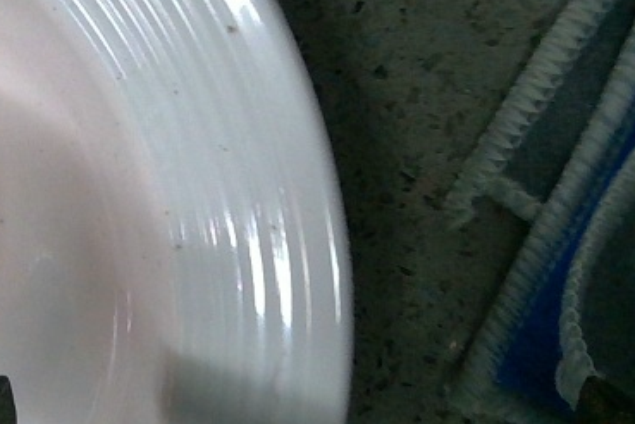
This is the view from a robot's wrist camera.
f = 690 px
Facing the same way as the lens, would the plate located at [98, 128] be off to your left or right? left
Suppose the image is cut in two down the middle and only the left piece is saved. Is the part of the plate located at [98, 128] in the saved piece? yes
